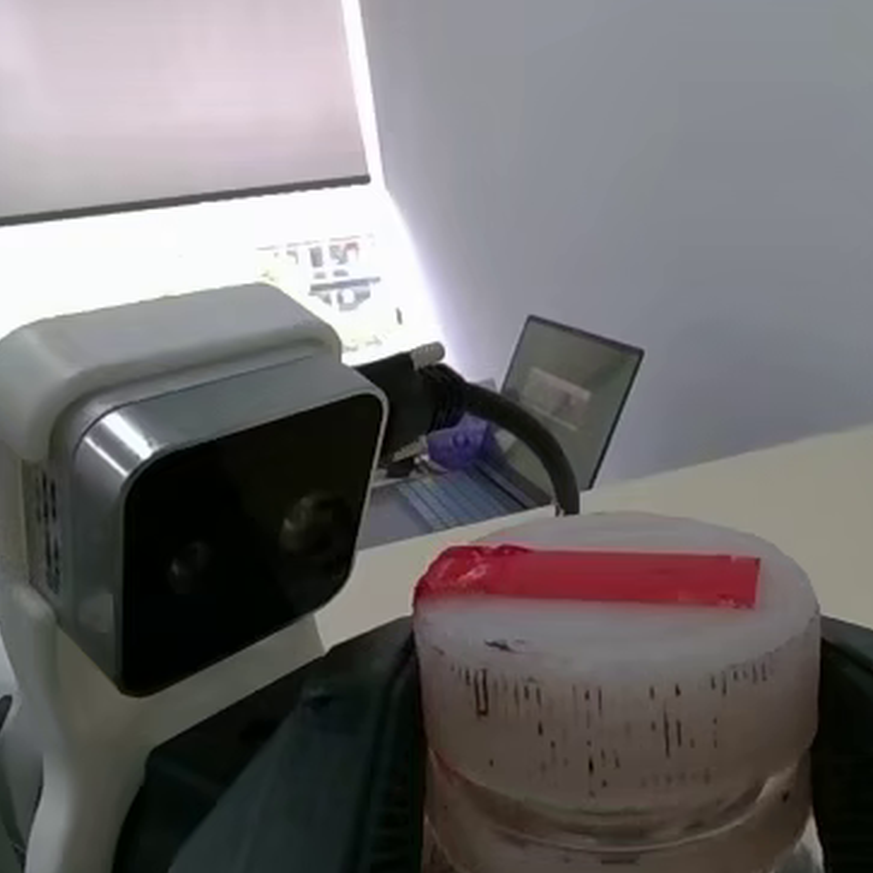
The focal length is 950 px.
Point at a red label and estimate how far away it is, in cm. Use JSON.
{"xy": [527, 573], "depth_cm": 9.5}
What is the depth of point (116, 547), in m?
0.104
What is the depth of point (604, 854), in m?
0.086
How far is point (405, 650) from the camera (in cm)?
9.3
